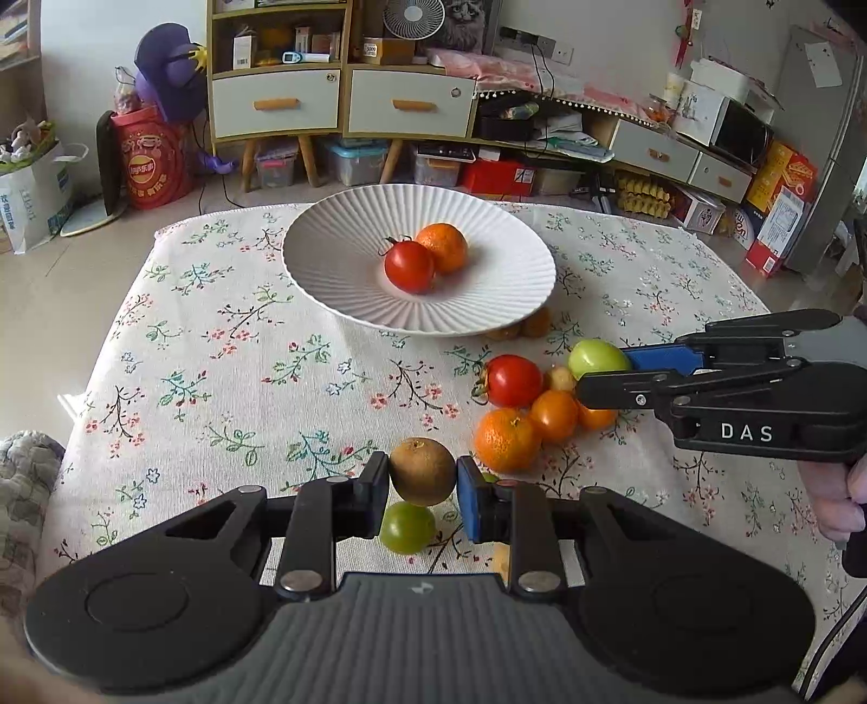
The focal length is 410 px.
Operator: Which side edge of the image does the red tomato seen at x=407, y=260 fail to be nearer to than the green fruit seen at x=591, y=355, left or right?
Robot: right
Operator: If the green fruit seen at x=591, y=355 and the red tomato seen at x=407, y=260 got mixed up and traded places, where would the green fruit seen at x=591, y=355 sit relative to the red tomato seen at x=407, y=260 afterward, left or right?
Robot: left
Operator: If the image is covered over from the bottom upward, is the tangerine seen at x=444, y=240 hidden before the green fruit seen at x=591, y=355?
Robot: no
